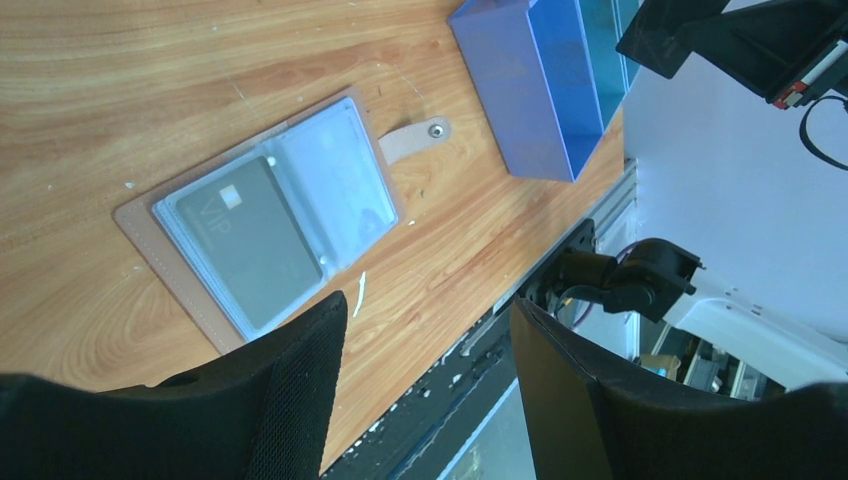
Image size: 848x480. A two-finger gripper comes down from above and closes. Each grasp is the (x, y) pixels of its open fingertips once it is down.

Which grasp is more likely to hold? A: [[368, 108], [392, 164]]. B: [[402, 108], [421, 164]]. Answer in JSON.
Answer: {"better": "B", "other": "misses"}

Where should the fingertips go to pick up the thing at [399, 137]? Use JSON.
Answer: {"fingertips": [[407, 105], [428, 157]]}

